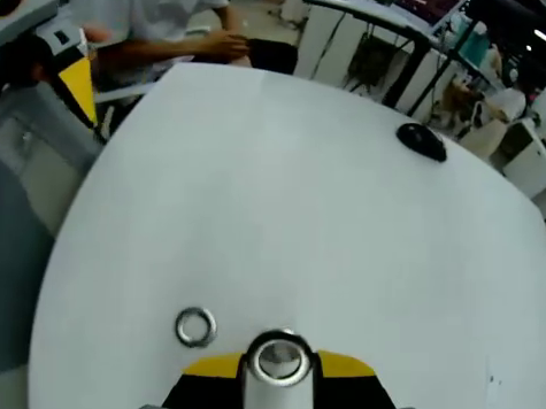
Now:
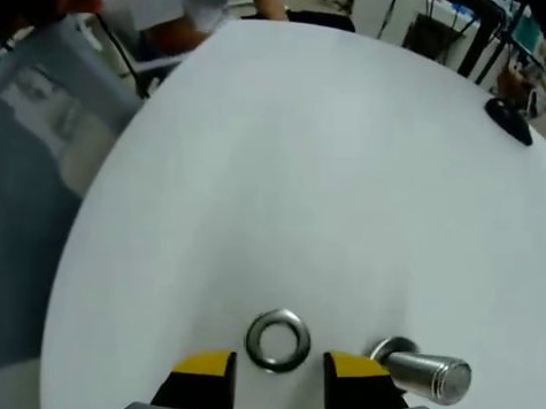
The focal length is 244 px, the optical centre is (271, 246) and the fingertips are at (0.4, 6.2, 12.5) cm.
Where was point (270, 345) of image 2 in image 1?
[188, 329]
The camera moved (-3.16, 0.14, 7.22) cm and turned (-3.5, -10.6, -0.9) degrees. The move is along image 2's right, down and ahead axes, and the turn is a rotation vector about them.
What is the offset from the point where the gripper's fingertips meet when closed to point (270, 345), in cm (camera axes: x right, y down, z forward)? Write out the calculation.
Same point in image 1: (188, 329)
Lens distortion: too large to triangulate
Depth ~ 12.8 cm
Right of the camera ~ -0.1 cm
Down from the camera ~ 5.5 cm
Offset = (right, down, depth) - fingertips = (-0.1, 5.5, 12.8) - (0.4, 6.2, 12.5) = (-0.5, -0.7, 0.3) cm
Would closing now pinch that exact spot? yes
